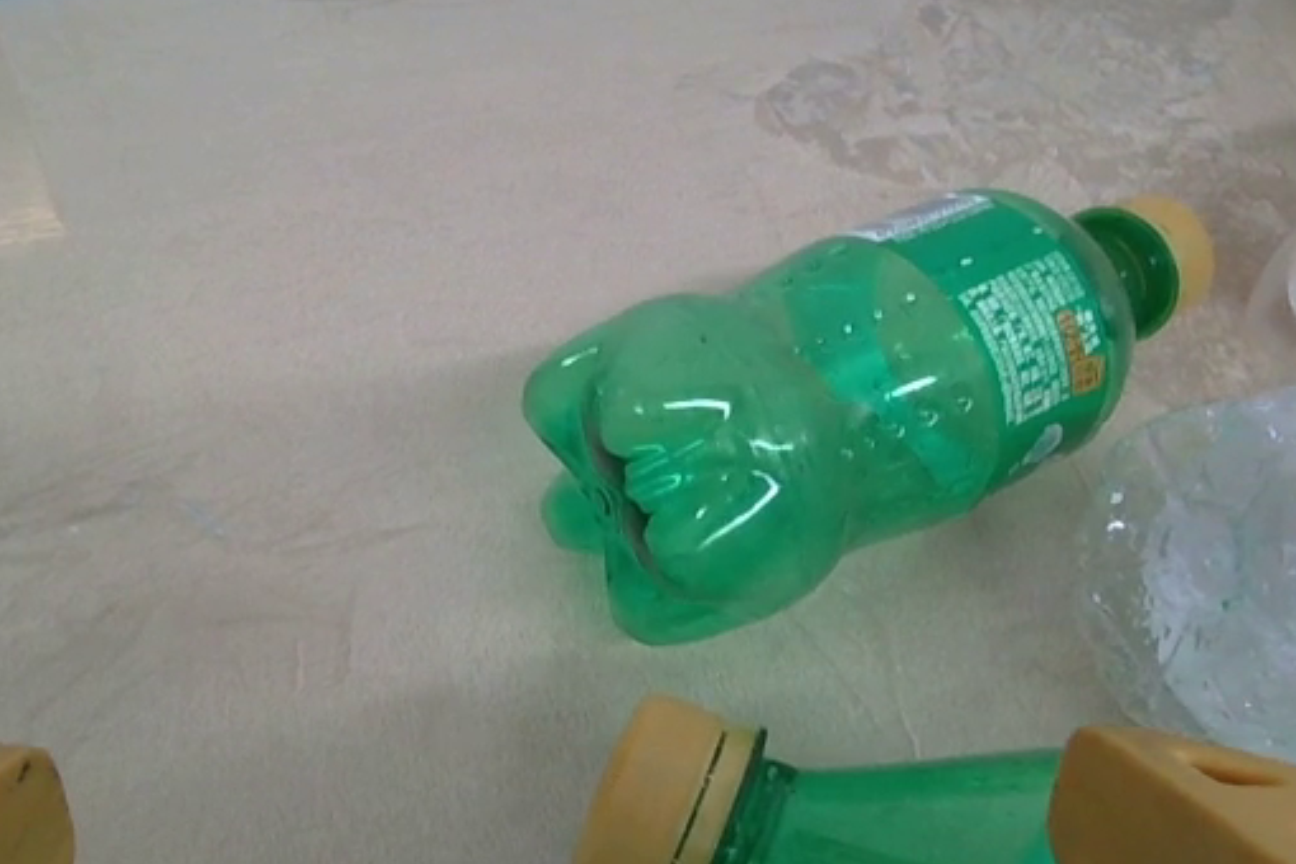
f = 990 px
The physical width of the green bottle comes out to 2.2 in.
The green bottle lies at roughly 6.6 in from the camera.
